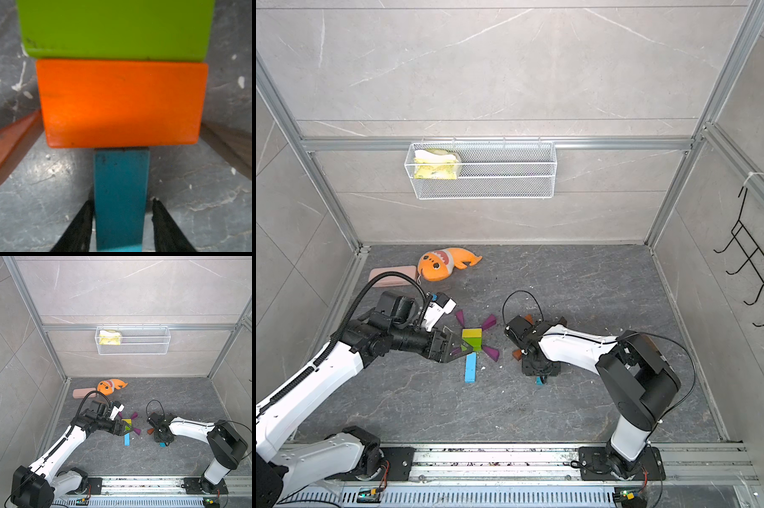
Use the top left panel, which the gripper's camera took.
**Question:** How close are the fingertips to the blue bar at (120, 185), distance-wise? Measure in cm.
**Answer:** about 3.0 cm

